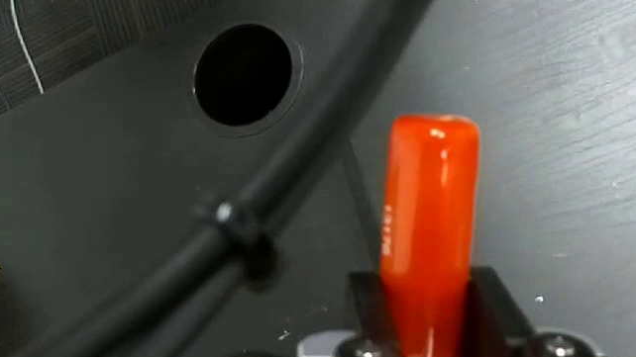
<question>Distance of point (439, 75) from camera < 89 cm? (yes/no)</question>
<answer>yes</answer>
<question>If I drew a straight line from point (279, 275) to point (126, 6), how long would it be? Tell me briefly.</question>
<answer>Straight line: 112.6 cm.</answer>
<question>How far away does point (336, 0) sit from the point where this was shot? Answer in a sentence.</question>
<answer>It's roughly 49.0 cm from the lens.</answer>
